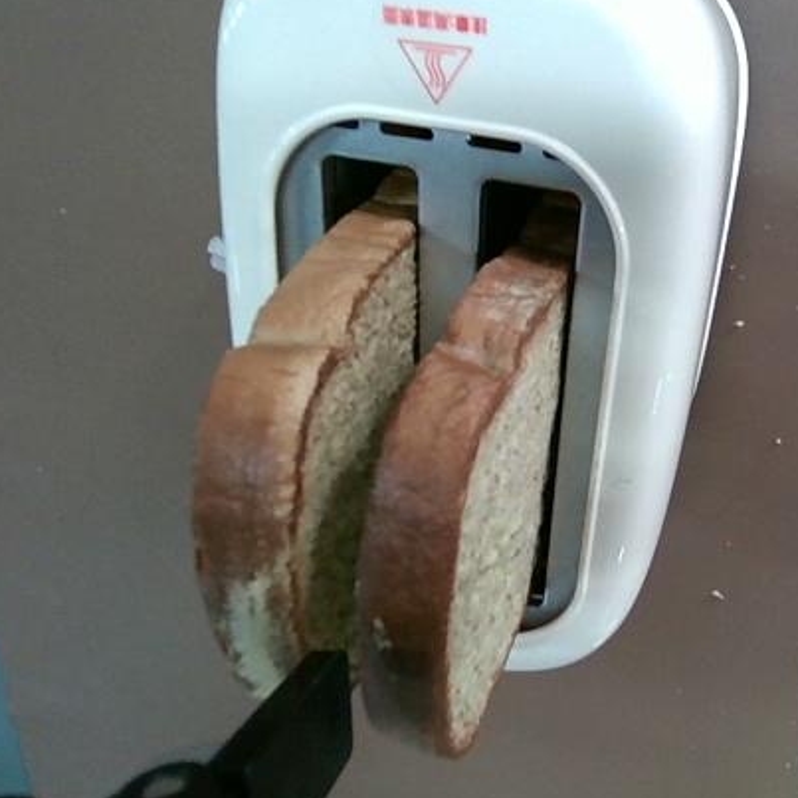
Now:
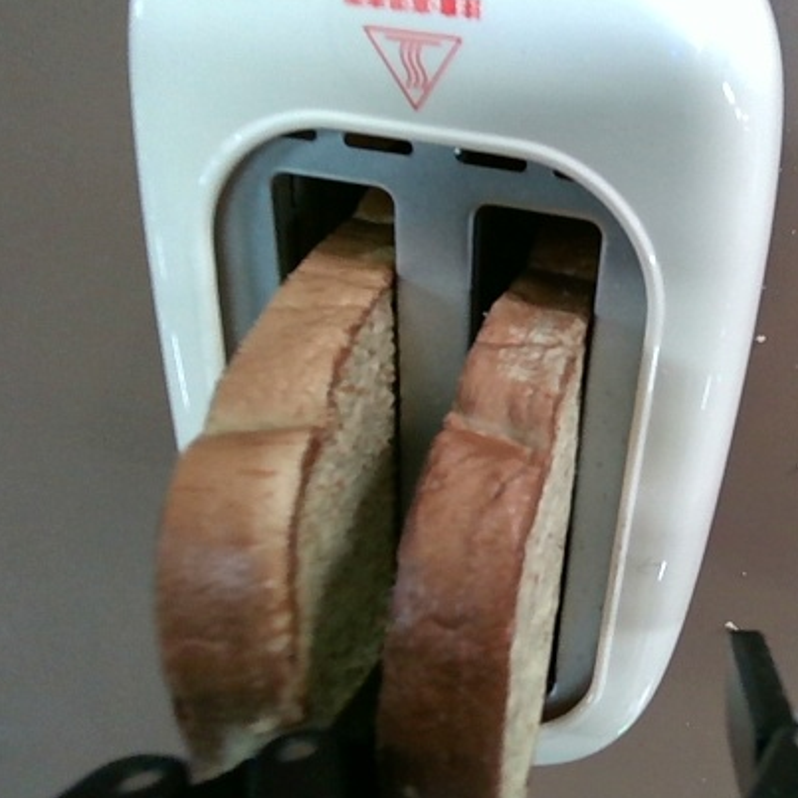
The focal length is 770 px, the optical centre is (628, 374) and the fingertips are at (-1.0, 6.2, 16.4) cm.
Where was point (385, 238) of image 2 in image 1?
[400, 213]
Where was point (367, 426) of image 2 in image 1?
[380, 365]
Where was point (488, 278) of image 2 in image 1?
[490, 245]
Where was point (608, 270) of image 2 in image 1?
[586, 232]
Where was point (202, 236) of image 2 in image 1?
[266, 207]
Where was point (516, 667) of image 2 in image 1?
[471, 541]
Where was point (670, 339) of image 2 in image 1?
[634, 293]
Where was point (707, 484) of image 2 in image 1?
[668, 425]
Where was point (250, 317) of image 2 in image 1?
[293, 267]
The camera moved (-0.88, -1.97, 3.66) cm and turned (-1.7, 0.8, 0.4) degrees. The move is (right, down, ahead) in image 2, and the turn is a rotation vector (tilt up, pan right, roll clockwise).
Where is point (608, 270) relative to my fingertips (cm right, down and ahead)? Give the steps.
Match in image 1: (586, 232)
Lens distortion: small
With the camera's turn undone = (586, 232) rotated by (1.7, -0.8, -0.4) degrees = (574, 208)
Shift in y = 208 − 270 = -62 px
Pixels from centre = 208 − 374 = -166 px
Depth = (focal length × move down − pixels from centre × move ahead) ÷ shift = (770 × (-1.97) − (-166) × 3.66) ÷ (-62) = (-1516.9 − (-607.56)) ÷ (-62) = -909.34 ÷ (-62) = 14.7 cm
Right of the camera = (x − centre x) × depth ÷ focal length = (608 − 628) × 14.7 ÷ 770 = -0.4 cm
Down from the camera = (y − centre y) × depth ÷ focal length = (270 − 374) × 14.7 ÷ 770 = -2.0 cm
From the fingertips = (right, down, depth) − fingertips = (-0.4, -2.0, 14.7) − (-1.0, 6.2, 16.4) = (0.6, -8.2, -1.7) cm
Would closing now pinch that exact spot? no
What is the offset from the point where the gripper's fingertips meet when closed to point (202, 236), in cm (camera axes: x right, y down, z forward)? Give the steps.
Match in image 1: (266, 207)
Lens distortion: small
With the camera's turn undone = (266, 207) rotated by (1.7, -0.8, -0.4) degrees = (249, 184)
Shift in y = 184 − 236 = -52 px
Pixels from centre = 184 − 374 = -190 px
Depth = (focal length × move down − pixels from centre × move ahead) ÷ shift = (770 × (-1.97) − (-190) × 3.66) ÷ (-52) = (-1516.9 − (-695.4)) ÷ (-52) = -821.5 ÷ (-52) = 15.8 cm
Right of the camera = (x − centre x) × depth ÷ focal length = (202 − 628) × 15.8 ÷ 770 = -8.7 cm
Down from the camera = (y − centre y) × depth ÷ focal length = (236 − 374) × 15.8 ÷ 770 = -2.8 cm
From the fingertips = (right, down, depth) − fingertips = (-8.7, -2.8, 15.8) − (-1.0, 6.2, 16.4) = (-7.7, -9.0, -0.6) cm
Would closing now pinch that exact spot? no
